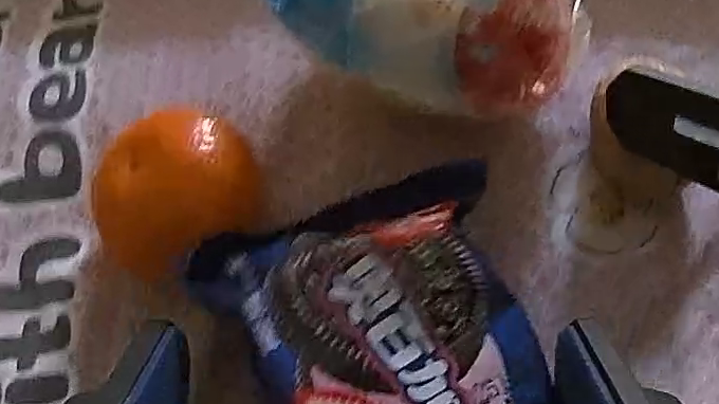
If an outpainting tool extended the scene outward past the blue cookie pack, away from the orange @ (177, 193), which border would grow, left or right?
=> Right.
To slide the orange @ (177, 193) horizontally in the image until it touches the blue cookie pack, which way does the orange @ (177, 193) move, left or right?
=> Right.
